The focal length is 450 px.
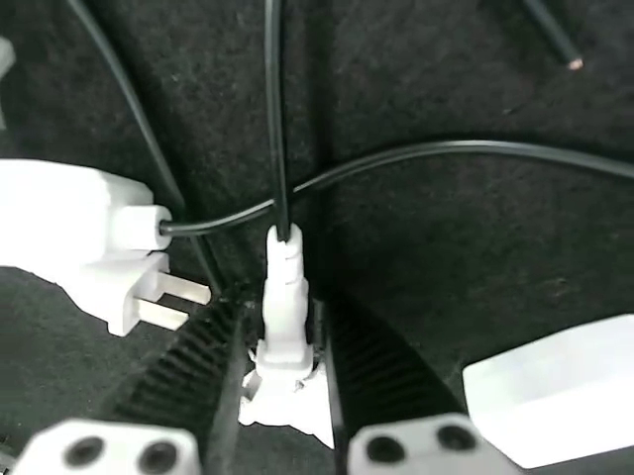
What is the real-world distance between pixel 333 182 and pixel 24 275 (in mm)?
106

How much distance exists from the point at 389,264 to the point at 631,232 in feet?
0.175

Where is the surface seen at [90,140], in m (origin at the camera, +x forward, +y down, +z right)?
(0.104, -0.021, -0.051)

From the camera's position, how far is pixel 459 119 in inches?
3.46

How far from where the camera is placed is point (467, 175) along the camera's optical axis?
95 mm

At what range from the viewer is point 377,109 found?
8.9 centimetres

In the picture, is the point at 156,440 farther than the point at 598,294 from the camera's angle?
No

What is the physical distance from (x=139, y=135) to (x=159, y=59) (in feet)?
0.064

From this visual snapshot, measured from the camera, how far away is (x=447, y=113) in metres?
0.088

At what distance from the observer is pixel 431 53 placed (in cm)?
8.1

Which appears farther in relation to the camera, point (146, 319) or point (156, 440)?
point (146, 319)

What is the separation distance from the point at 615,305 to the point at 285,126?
3.65 inches

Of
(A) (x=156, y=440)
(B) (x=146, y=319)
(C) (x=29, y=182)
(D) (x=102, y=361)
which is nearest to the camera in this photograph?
(A) (x=156, y=440)

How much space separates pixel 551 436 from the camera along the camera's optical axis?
0.394ft

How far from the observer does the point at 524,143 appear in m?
0.088

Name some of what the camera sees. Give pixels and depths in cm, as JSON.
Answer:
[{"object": "loose plug", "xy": [110, 248], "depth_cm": 10.1}, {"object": "slim white plug", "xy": [284, 297], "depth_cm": 10.7}]

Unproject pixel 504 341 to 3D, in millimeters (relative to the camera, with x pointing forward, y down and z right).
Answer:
(127, 31, 54)

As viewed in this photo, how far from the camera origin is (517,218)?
0.330ft
